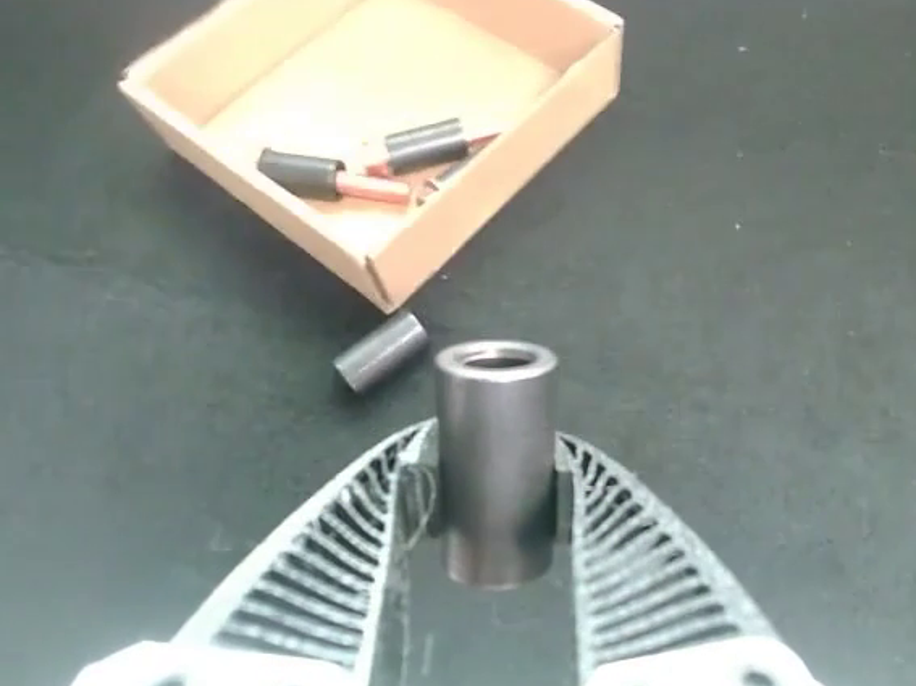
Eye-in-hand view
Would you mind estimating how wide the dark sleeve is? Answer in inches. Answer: The true width of the dark sleeve is 0.7 in.
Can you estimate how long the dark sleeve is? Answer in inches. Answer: At full length, the dark sleeve measures close to 1.6 in.
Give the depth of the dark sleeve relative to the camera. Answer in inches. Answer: The dark sleeve has a depth from the camera of 4.3 in.
